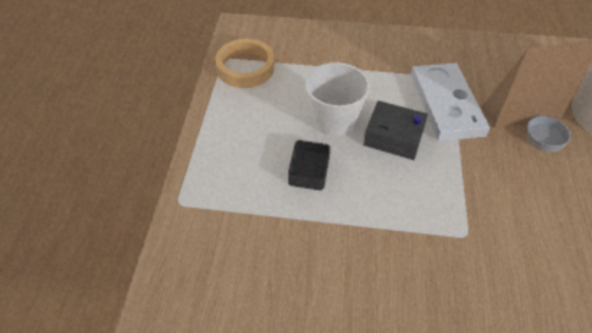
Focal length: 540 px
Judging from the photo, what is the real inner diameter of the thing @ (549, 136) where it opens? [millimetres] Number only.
56
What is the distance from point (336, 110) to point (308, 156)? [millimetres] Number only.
80
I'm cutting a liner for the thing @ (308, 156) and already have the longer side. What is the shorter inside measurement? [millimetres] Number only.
47
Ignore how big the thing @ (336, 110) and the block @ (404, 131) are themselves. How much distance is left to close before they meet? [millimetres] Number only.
17
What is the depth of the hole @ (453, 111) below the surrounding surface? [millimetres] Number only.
8
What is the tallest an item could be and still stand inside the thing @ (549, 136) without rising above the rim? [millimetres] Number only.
13
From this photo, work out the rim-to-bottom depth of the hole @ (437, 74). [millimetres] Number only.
5
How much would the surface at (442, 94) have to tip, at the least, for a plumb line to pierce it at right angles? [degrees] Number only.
0
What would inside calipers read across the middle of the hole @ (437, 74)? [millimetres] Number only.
35
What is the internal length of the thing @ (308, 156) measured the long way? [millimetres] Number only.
62
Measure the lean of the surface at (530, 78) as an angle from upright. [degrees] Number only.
0
